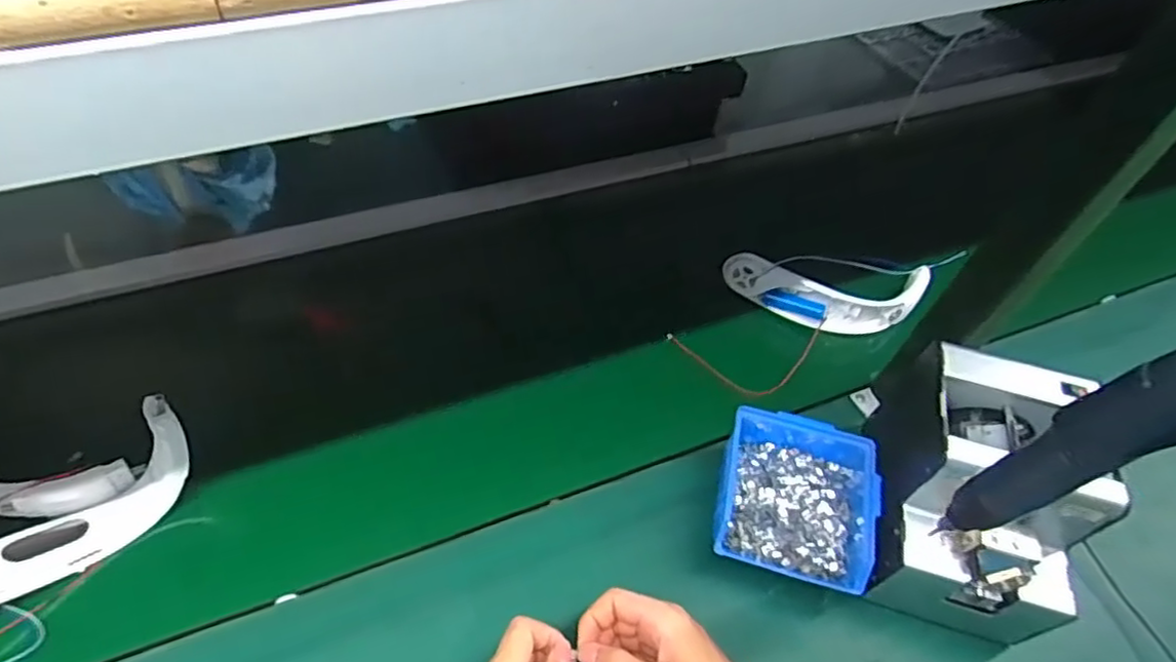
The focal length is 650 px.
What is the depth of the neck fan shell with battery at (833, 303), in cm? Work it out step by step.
Edge pixels: (721, 272), (928, 287)
Physical size ≈ 23.5 cm
Size in pixels = √((928 - 721)² + (287 - 272)²) = 208 px
Distance = focal length × physical size / size in pixels = 650 × 23.5 / 208 = 73.4 cm
